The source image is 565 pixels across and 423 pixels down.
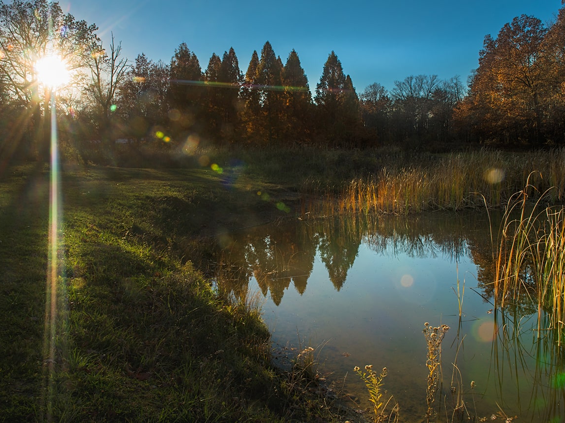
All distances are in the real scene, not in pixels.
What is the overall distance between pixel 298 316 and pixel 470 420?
2229 millimetres

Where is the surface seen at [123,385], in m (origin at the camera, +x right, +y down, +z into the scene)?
(-0.99, 1.08, 2.50)

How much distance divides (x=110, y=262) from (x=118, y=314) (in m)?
1.26

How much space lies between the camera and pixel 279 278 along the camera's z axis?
5921 millimetres

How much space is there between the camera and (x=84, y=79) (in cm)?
2499

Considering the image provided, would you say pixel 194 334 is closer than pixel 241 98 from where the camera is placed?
Yes

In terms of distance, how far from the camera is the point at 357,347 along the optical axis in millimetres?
3702

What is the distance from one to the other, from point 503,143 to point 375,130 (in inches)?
453

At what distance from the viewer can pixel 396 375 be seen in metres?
3.20

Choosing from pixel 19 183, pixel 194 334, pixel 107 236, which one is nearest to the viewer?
pixel 194 334

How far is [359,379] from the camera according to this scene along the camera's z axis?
3.22 metres

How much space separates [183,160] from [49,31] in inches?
461

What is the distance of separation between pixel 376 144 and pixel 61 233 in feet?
106

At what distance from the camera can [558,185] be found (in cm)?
1025

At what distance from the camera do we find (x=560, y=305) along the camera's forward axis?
3.42 meters

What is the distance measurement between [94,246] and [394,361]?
12.5 feet

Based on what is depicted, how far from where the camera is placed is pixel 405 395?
9.63 feet

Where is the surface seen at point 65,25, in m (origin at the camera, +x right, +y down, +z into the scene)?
(-12.19, -10.55, 22.86)

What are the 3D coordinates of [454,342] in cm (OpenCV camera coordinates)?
(165, 126, 368)

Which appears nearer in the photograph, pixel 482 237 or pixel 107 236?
pixel 107 236

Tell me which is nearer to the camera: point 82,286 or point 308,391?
point 308,391

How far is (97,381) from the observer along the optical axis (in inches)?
97.9

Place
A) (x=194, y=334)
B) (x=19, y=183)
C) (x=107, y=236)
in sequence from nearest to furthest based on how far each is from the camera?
1. (x=194, y=334)
2. (x=107, y=236)
3. (x=19, y=183)
